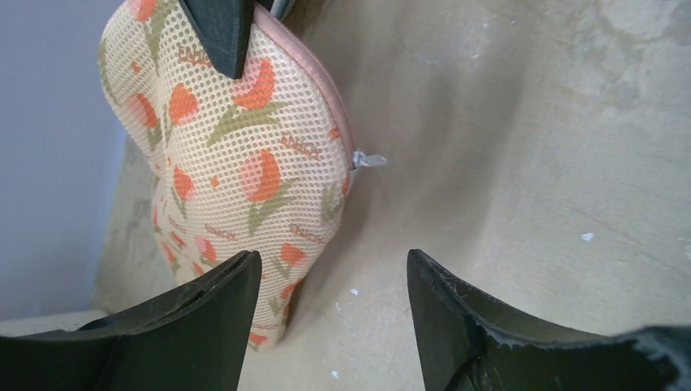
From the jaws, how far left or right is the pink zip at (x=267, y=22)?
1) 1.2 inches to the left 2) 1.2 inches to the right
1)
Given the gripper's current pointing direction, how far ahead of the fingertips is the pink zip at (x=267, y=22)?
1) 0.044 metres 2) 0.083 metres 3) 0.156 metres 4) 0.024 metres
2)
